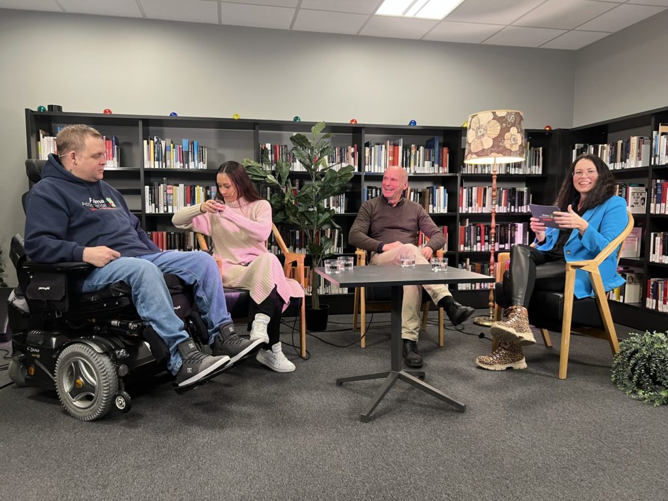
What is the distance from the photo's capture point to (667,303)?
3.46 m

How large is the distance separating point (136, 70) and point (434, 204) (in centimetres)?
295

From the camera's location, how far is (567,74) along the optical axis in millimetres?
4922

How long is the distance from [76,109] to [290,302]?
274 cm

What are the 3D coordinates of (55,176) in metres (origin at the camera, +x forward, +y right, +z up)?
(2.09, -1.25, 0.33)

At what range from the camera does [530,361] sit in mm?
2768

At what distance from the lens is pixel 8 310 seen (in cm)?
220

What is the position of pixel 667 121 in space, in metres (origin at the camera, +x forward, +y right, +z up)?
(3.55, 2.55, 0.98)

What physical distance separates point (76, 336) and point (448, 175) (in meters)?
3.41

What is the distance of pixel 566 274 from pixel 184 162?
10.1ft

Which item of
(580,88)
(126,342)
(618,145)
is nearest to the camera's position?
(126,342)

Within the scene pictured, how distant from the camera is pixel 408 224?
346cm

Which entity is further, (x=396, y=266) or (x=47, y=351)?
(x=396, y=266)

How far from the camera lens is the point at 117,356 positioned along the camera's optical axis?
1895mm

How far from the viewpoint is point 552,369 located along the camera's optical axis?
8.59 ft

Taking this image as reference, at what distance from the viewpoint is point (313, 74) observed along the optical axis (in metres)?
4.43

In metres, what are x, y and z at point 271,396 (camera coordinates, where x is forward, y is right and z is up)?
(2.21, -0.30, -0.69)

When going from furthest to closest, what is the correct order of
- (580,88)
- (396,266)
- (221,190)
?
1. (580,88)
2. (221,190)
3. (396,266)

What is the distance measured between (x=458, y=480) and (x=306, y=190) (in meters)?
2.48

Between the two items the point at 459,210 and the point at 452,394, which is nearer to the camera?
the point at 452,394

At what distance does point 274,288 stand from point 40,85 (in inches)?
121

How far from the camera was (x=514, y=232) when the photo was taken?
4.53 m

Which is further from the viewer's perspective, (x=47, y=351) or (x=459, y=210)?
(x=459, y=210)
